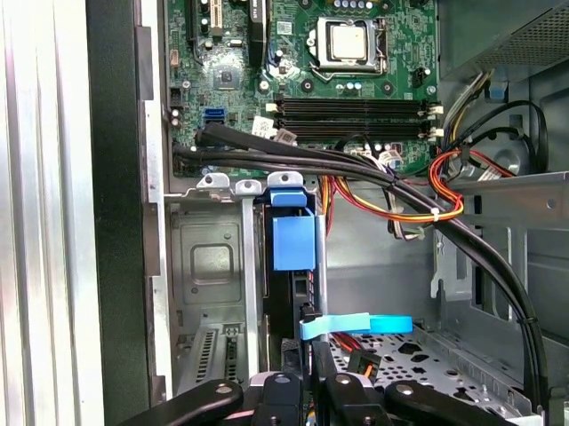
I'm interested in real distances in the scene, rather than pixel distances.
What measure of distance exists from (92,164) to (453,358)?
0.276 metres

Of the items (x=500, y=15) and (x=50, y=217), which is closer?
(x=500, y=15)

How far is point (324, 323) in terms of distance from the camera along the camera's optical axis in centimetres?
17.0

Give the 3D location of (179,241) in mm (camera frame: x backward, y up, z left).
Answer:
(-318, -22, 96)

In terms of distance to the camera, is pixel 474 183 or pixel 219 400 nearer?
pixel 219 400

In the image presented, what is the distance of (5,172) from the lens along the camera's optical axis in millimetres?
300

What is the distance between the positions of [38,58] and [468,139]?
0.395m

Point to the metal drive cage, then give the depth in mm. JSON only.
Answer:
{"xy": [209, 267], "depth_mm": 321}

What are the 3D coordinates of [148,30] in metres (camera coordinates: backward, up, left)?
(-0.152, 0.082, 0.059)

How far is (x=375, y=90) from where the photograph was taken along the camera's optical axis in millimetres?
325

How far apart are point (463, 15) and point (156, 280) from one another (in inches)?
13.07

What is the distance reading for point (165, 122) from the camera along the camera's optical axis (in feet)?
0.969

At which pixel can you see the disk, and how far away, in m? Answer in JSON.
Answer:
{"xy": [292, 267], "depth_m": 0.172}

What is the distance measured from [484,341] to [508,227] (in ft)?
0.326

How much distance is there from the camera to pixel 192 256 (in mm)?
319

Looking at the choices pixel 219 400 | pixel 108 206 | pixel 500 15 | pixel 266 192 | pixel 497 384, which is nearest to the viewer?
pixel 219 400

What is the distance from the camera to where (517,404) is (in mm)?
204

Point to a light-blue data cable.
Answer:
(356,326)

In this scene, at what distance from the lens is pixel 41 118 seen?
30.3 cm

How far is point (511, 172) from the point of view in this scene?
349 mm
